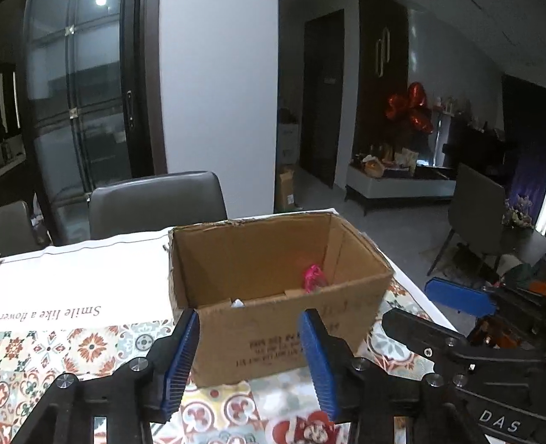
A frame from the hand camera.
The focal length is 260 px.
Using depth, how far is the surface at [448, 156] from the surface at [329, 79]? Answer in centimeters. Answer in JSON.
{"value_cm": 191}
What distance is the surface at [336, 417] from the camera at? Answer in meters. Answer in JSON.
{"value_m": 0.06}
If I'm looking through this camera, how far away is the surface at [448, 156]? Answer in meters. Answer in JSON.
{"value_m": 2.94}
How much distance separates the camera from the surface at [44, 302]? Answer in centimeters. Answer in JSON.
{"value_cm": 35}
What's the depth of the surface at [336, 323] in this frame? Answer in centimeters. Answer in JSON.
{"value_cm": 27}
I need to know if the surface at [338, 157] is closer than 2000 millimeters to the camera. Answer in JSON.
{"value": false}
